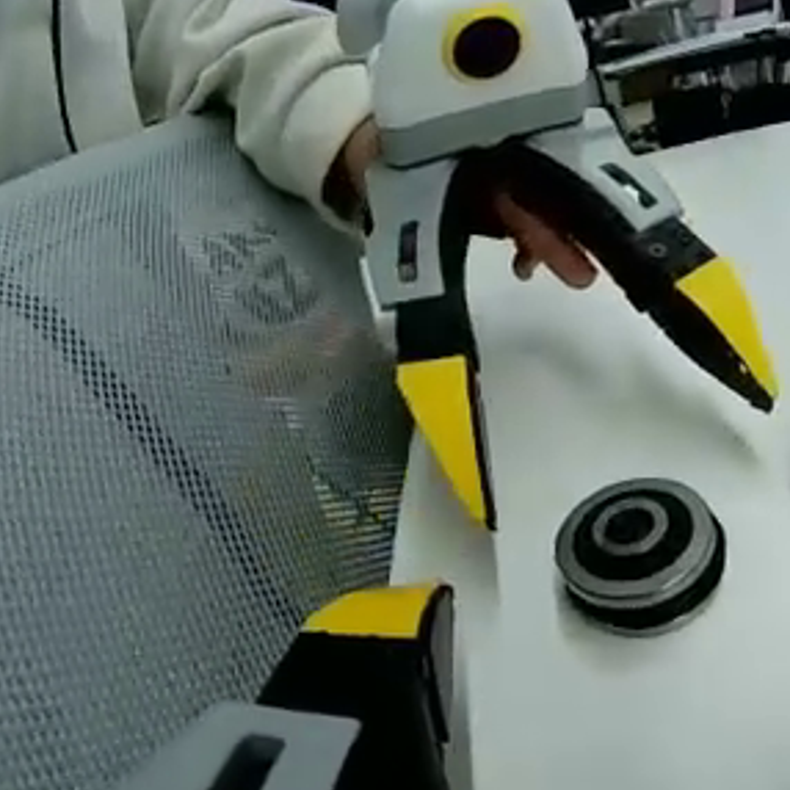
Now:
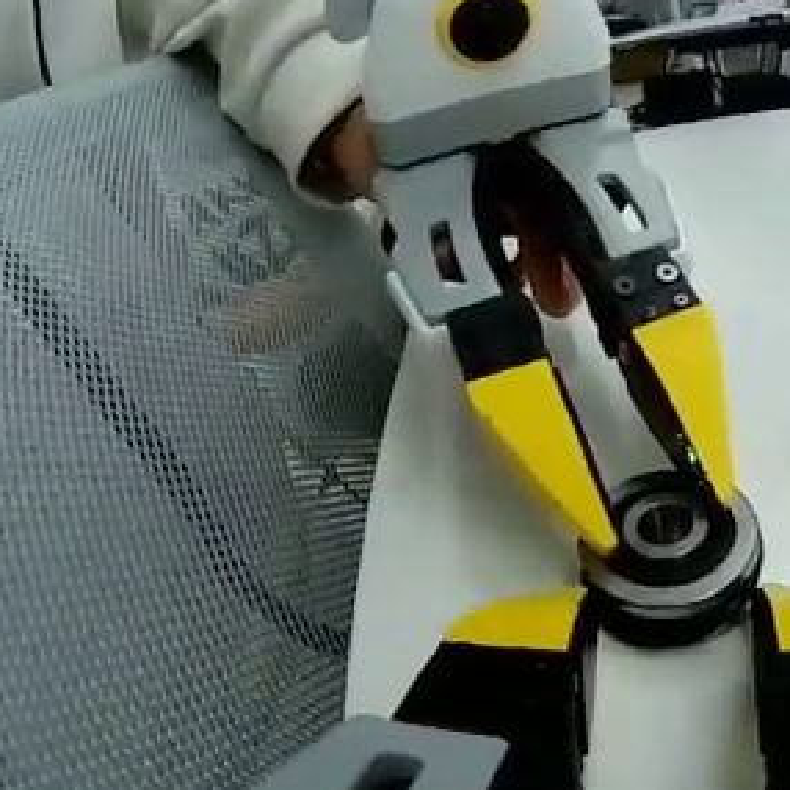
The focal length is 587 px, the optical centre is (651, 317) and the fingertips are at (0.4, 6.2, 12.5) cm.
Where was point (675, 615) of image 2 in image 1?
[640, 605]
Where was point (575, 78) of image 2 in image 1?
[564, 90]
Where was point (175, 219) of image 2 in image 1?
[198, 268]
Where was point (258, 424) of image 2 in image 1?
[290, 461]
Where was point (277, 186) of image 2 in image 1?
[297, 227]
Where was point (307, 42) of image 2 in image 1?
[322, 77]
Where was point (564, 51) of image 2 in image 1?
[552, 67]
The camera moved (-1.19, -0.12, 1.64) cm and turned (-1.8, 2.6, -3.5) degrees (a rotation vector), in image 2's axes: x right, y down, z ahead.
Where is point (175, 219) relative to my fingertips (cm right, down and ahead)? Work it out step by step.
In image 1: (198, 268)
Lens distortion: too large to triangulate
Depth ~ 16.7 cm
Right of the camera ~ -18.2 cm
Down from the camera ~ -3.7 cm
From the fingertips = (right, down, depth) - fingertips = (-18.2, -3.7, 16.7) - (0.4, 6.2, 12.5) = (-18.6, -9.9, 4.2) cm
Between the fingers? no
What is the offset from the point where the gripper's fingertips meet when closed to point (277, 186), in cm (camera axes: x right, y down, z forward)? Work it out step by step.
In image 1: (297, 227)
Lens distortion: too large to triangulate
Depth ~ 24.5 cm
Right of the camera ~ -18.7 cm
Down from the camera ~ -6.5 cm
From the fingertips = (right, down, depth) - fingertips = (-18.7, -6.5, 24.5) - (0.4, 6.2, 12.5) = (-19.1, -12.7, 12.0) cm
Between the fingers? no
